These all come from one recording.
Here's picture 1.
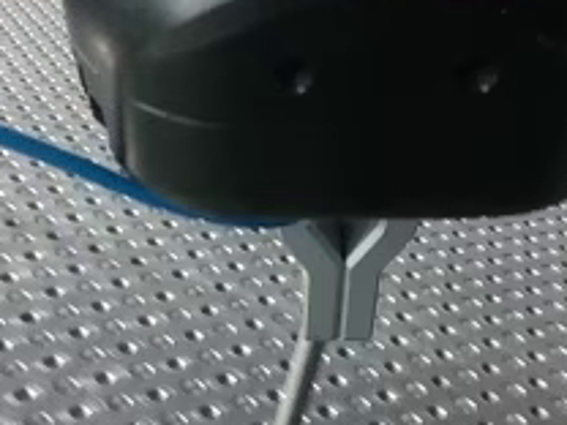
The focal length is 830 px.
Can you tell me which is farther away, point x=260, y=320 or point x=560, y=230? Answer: Point x=560, y=230.
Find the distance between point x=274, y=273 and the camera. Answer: Roughly 38 centimeters.
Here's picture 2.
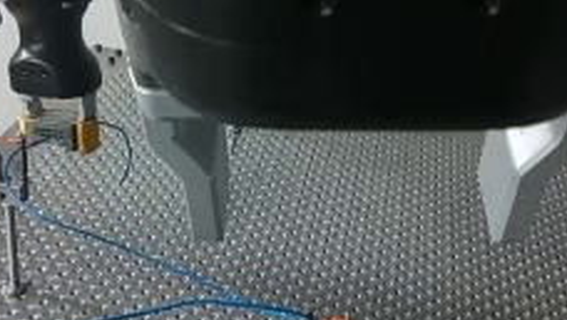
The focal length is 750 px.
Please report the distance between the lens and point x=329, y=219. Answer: Roughly 86 centimeters.
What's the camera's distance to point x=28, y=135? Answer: Roughly 68 centimeters.
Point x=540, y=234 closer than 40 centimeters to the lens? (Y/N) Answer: N.
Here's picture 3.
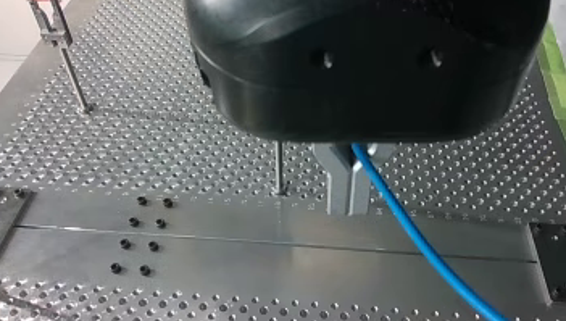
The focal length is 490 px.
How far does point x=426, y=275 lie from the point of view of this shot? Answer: Roughly 51 centimeters.
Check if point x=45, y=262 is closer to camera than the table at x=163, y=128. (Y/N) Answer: Y.
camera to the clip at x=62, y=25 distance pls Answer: Roughly 60 centimeters.
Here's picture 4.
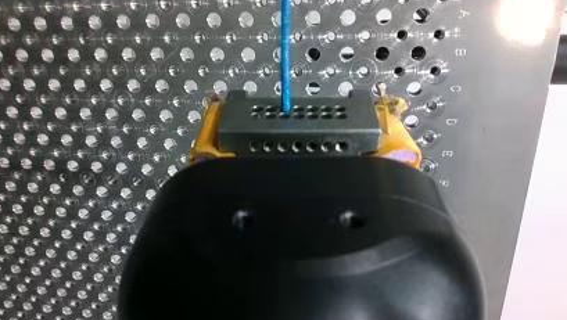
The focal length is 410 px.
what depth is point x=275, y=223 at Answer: Roughly 8 centimeters.
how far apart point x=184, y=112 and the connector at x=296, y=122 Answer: Roughly 18 centimeters.
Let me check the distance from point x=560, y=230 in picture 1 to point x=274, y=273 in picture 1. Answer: Roughly 20 centimeters.
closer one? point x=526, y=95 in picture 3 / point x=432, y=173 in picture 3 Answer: Point x=432, y=173 in picture 3.
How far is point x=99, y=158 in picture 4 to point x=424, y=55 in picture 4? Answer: Roughly 23 centimeters.
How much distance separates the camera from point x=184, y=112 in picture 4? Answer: Roughly 28 centimeters.
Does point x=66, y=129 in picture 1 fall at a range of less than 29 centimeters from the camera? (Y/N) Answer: N.
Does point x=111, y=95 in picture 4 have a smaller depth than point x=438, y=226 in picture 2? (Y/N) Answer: Y.
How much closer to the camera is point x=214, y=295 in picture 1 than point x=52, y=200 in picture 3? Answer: 23 centimeters.
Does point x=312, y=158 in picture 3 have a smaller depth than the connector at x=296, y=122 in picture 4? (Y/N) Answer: N.
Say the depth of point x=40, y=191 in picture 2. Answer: Roughly 83 centimeters.
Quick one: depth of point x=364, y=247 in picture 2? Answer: Roughly 82 centimeters.
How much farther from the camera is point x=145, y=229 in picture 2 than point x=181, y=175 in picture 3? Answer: 19 centimeters.
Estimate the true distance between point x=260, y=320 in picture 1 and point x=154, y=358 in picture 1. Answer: Roughly 6 centimeters.
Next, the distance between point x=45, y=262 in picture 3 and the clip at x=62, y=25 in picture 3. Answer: Roughly 28 centimeters.
